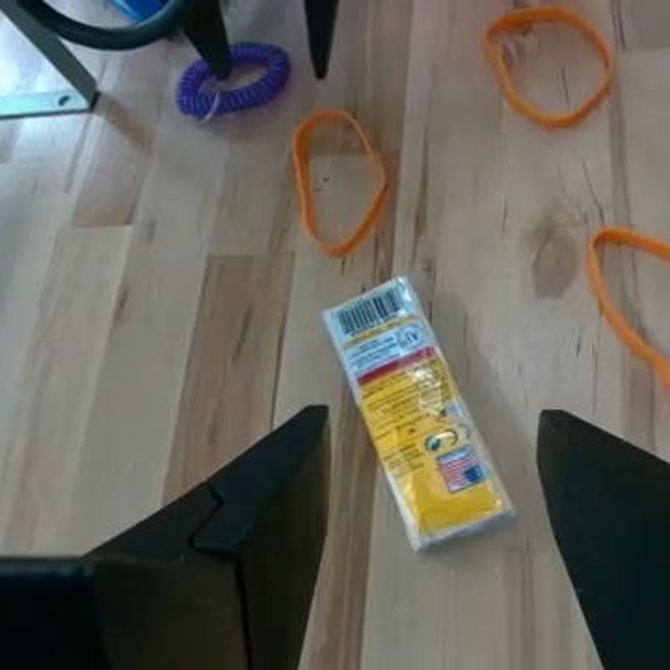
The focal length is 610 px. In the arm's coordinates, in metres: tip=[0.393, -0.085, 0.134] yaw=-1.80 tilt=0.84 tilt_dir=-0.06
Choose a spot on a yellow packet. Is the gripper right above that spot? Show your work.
Yellow packet: at (415, 410)
Spot straight below the gripper: (467, 540)
Gap right in the picture: about -0.015 m
Gap up in the picture: about 0.043 m
Picture right, in the arm's axes = (cos(yaw), sin(yaw)) = (cos(-1.80), sin(-1.80)) = (-0.227, -0.974)
Picture up, in the arm's axes = (-sin(yaw), cos(yaw)) = (0.974, -0.227)
Move = gap right * picture right + gap up * picture up = -0.015 * (-0.227, -0.974) + 0.043 * (0.974, -0.227) = (0.045, 0.005) m
Target = tip + move = (0.393, -0.085) + (0.045, 0.005) = (0.438, -0.080) m
Distance to move = sqrt(0.045^2 + 0.005^2) = 0.045 m
Lined up (within 0.02 m)? 0.045 >= 0.02, so no
